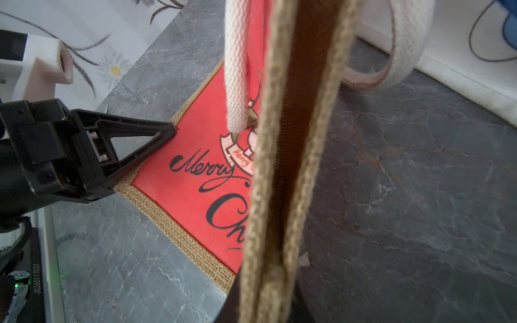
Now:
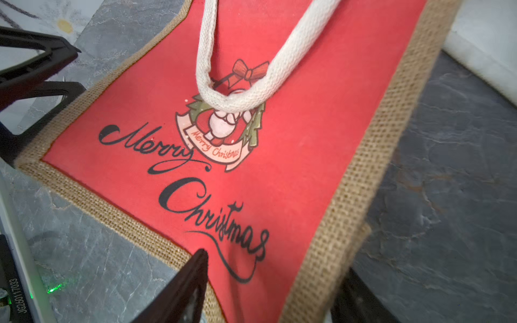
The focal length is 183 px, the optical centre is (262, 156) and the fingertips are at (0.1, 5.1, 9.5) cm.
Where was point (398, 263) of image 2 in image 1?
[360, 228]
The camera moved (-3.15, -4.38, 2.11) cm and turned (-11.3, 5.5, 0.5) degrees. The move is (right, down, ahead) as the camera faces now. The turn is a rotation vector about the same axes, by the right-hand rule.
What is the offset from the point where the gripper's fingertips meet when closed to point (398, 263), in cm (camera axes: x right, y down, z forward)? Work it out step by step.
Match in image 1: (360, 228)
Lens distortion: small
Without the rotation = (360, 228) rotated by (11.3, -5.5, -0.5) degrees = (334, 186)
Shift in y = 186 - 263 = -77 px
Pixels from centre = 186 - 156 = 30 px
Depth = (focal length × move down - pixels from centre × move ahead) / shift = (183 × (-4.38) - 30 × 2.11) / (-77) = (-801.54 - 63.3) / (-77) = -864.84 / (-77) = 11.2 cm
Right of the camera ≈ 8.4 cm
Down from the camera ≈ 6.2 cm
Offset = (right, down, depth) - fingertips = (8.4, 6.2, 11.2) - (0.1, 5.1, 9.5) = (8.3, 1.1, 1.7) cm
Is that point where the fingertips would close? no
